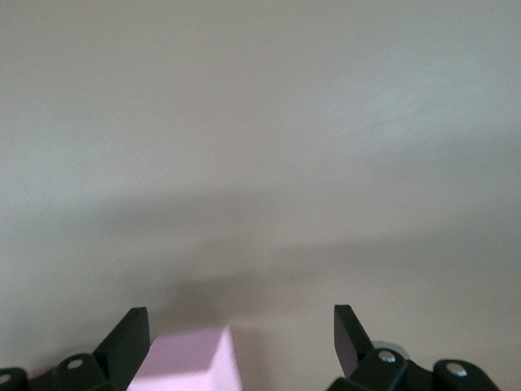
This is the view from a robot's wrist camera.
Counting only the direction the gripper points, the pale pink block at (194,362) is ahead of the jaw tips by 5 centimeters.
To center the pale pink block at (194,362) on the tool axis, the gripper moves 4 centimeters to the left and 6 centimeters down.
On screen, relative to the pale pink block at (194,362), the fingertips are higher.
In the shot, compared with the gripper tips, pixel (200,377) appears lower.
